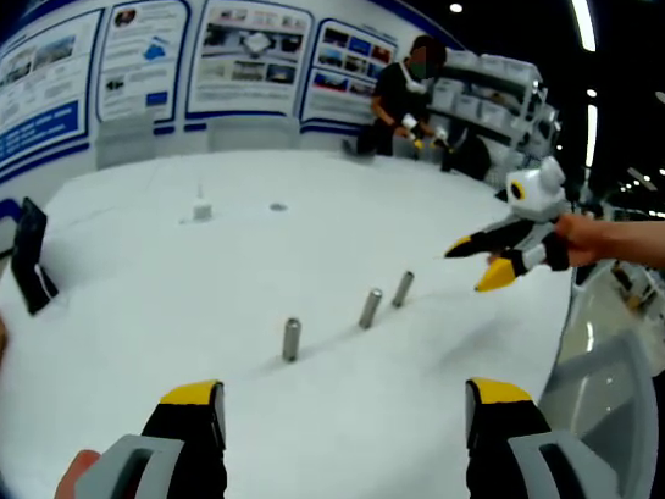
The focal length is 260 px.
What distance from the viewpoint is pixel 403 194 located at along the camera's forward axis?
832mm

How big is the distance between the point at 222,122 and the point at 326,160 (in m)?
0.469

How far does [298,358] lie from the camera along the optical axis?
259mm

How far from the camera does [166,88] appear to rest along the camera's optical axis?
1358 mm

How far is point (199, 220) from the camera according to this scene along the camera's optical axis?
447mm

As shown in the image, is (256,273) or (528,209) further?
(256,273)

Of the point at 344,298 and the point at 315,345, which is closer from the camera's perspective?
the point at 315,345

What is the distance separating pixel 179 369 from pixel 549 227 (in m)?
0.451

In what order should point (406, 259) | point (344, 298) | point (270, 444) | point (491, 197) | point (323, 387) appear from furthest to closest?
point (491, 197) → point (406, 259) → point (344, 298) → point (323, 387) → point (270, 444)

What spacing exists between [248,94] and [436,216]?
186.9 cm

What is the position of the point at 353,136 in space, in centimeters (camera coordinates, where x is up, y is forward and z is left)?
(121.6, 258.2, -21.4)

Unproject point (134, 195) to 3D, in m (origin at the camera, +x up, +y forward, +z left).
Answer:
(0.143, 0.507, 0.501)

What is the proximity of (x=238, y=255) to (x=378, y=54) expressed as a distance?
107.21 inches

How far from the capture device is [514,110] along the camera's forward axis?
2484 mm

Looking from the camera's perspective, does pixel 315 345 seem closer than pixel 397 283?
Yes

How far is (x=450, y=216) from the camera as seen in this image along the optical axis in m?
0.758

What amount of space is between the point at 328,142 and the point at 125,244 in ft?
7.887

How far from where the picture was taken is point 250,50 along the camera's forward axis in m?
1.538

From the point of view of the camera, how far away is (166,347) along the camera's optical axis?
0.228 m

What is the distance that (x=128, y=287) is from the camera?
11.02 inches

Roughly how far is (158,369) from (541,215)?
0.464 metres

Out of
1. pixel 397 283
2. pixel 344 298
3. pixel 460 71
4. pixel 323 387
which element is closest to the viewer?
pixel 323 387

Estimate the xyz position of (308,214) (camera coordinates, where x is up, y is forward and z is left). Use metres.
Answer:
(0.077, 0.559, 0.053)
